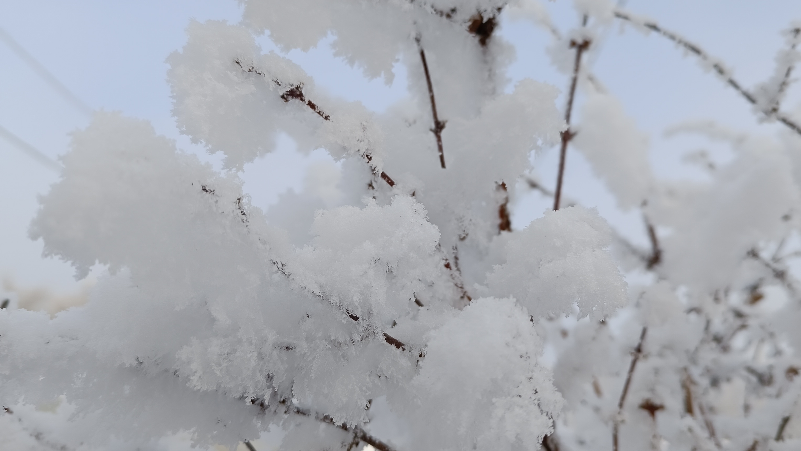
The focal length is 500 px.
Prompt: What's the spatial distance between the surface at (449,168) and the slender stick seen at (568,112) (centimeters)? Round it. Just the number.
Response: 7

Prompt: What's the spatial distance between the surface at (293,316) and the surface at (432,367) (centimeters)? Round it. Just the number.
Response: 4

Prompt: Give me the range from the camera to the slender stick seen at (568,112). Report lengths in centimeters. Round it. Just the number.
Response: 21

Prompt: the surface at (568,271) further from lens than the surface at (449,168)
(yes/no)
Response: no

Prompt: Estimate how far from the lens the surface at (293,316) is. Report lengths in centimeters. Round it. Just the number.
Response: 13

